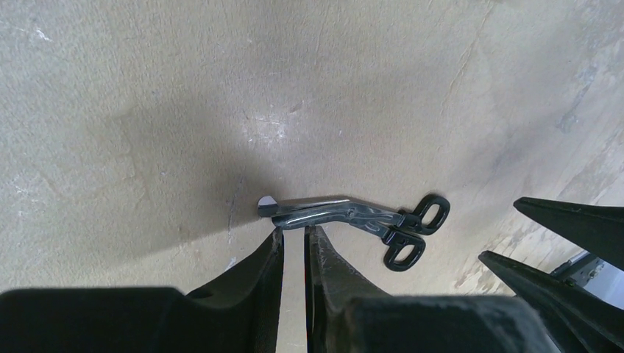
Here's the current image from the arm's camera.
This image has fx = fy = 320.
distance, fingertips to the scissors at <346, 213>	42 mm
